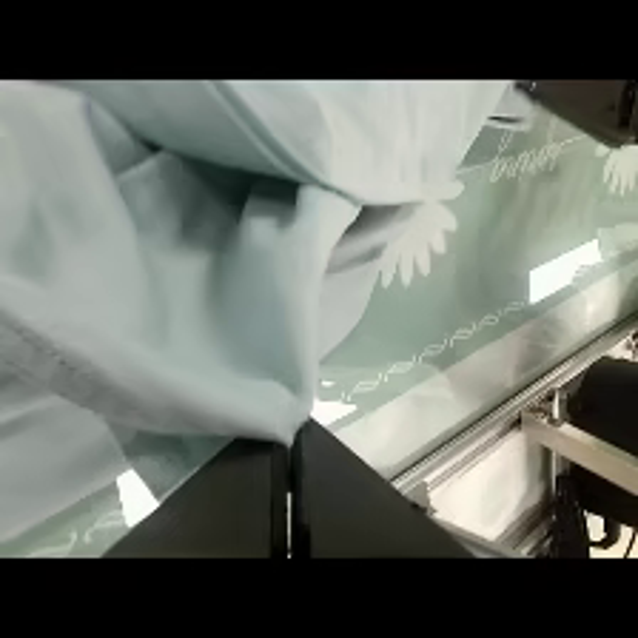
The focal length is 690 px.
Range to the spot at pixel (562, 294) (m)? Maybe 0.575 metres.
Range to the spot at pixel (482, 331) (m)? Maybe 0.501 metres.
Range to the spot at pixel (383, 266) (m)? Maybe 0.414 metres.
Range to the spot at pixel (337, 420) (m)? Maybe 0.411 metres.
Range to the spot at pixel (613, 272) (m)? Maybe 0.638 metres.
